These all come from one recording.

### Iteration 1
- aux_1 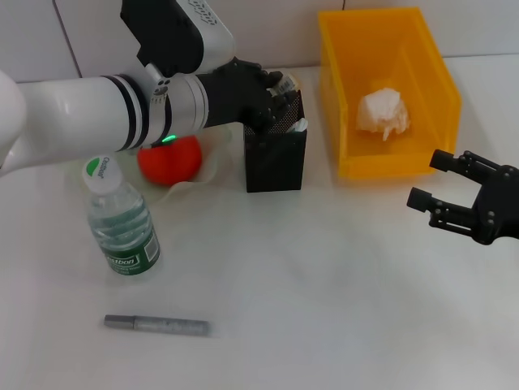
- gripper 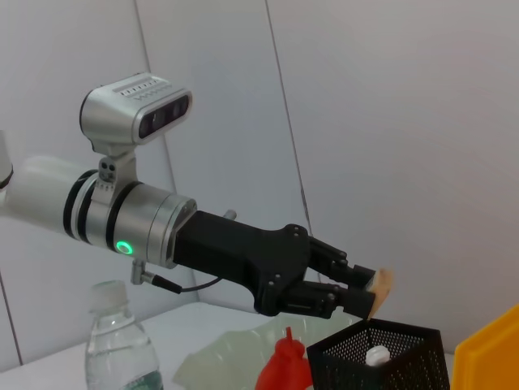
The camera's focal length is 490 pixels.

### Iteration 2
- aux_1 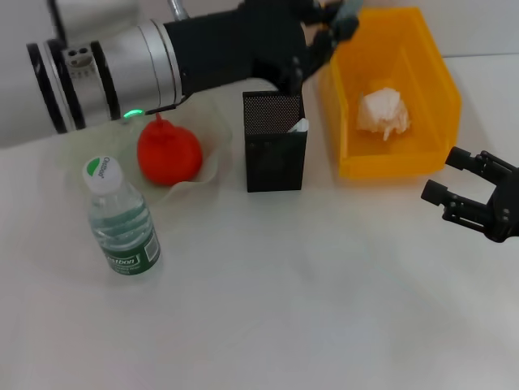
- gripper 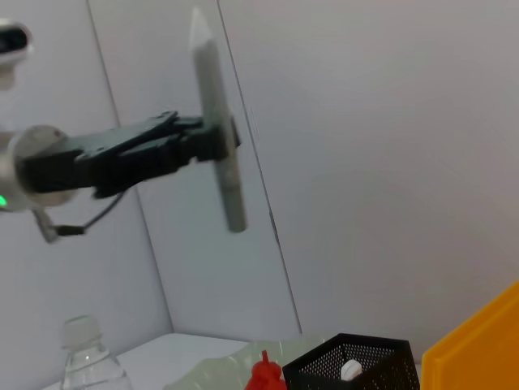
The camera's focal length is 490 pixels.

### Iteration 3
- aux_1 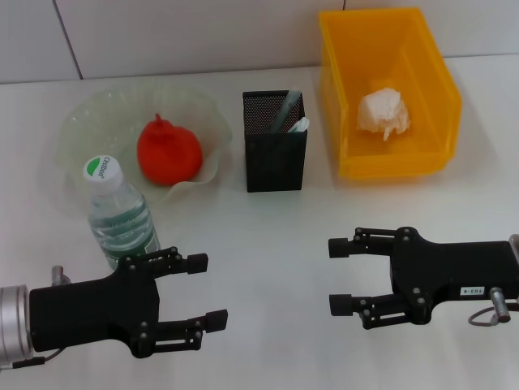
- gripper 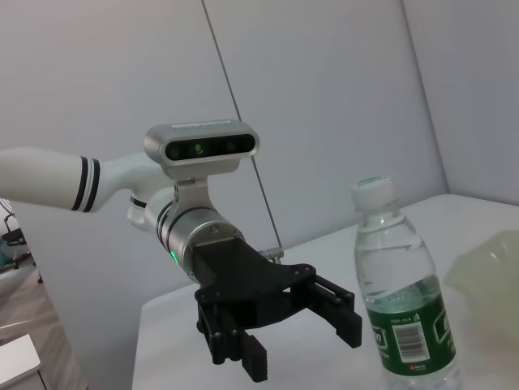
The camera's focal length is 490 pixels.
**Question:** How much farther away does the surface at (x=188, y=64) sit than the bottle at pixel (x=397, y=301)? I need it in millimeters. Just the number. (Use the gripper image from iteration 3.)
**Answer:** 453

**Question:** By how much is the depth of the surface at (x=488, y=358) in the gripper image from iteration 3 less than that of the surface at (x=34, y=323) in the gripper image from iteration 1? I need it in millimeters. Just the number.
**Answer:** 430

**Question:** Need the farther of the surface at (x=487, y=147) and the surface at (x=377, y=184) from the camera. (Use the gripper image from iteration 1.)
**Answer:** surface at (x=377, y=184)

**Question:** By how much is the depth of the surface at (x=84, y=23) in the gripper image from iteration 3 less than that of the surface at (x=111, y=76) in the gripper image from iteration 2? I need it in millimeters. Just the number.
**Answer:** 209

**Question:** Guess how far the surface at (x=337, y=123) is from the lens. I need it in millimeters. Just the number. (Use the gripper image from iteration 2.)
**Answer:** 598

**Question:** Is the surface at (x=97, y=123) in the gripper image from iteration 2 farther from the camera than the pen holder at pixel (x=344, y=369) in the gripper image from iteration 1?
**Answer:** yes

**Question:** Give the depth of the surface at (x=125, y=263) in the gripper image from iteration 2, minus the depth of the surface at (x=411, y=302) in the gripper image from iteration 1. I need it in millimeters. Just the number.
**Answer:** 385

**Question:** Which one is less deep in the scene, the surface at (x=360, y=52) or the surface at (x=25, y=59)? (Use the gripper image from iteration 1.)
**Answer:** surface at (x=360, y=52)

